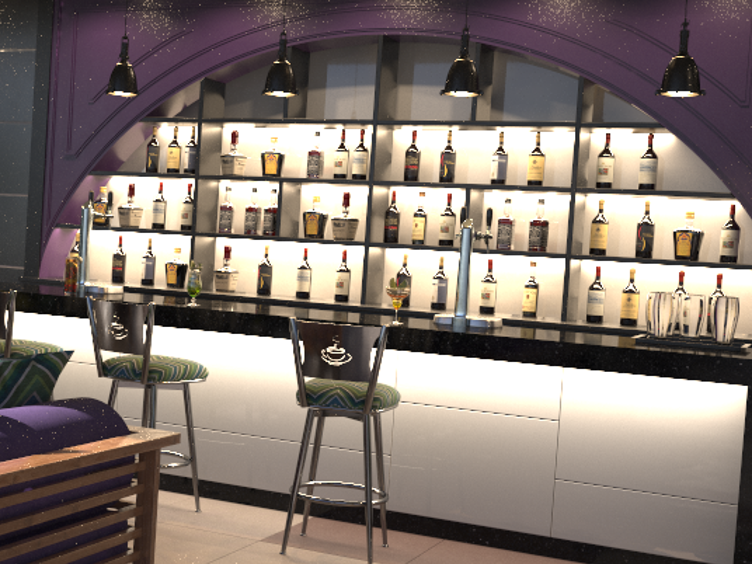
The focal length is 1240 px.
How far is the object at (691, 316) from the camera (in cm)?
506.5
